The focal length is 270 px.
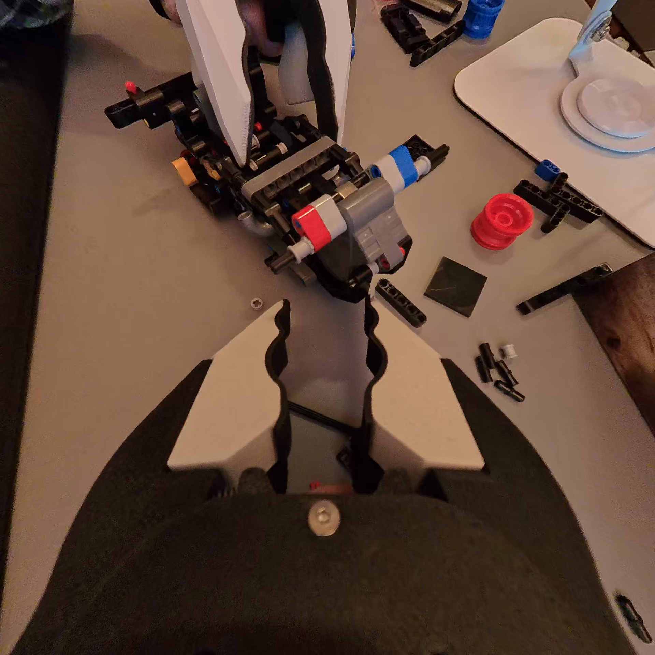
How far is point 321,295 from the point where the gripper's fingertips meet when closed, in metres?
0.029

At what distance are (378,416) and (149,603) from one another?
54mm

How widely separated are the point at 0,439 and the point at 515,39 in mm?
486

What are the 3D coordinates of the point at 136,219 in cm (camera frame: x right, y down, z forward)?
(-13.4, -7.6, 19.2)

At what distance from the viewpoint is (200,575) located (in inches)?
1.68

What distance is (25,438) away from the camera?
0.149 metres

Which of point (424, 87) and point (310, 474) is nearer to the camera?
point (310, 474)

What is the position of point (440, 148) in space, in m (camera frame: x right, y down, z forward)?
(0.069, -0.108, 0.167)

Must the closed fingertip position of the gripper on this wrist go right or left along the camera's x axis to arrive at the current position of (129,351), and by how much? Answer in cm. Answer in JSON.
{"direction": "left", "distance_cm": 12.0}

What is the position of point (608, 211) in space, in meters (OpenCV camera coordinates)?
(0.205, -0.085, 0.201)

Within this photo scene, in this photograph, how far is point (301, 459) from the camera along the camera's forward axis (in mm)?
151

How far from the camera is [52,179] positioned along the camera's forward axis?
0.200m

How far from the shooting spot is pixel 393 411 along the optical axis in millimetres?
75

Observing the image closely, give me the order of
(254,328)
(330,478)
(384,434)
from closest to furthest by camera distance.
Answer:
(384,434)
(254,328)
(330,478)

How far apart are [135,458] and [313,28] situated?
0.208 metres

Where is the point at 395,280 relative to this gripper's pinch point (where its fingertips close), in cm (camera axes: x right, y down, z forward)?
(4.5, -1.7, 3.3)

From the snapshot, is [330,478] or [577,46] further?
[577,46]

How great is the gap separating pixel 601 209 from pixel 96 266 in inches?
14.06

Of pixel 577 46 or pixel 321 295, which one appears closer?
pixel 321 295

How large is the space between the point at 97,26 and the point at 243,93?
0.884ft

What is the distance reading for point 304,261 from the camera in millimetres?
154

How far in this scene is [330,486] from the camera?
147mm

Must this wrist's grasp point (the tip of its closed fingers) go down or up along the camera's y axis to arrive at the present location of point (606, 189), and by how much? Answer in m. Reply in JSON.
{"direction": "up", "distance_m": 0.089}

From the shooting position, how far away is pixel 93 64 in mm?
235

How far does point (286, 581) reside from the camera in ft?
0.138

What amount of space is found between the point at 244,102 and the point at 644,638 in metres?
0.309

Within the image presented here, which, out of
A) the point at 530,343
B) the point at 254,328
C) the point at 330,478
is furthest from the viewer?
the point at 530,343
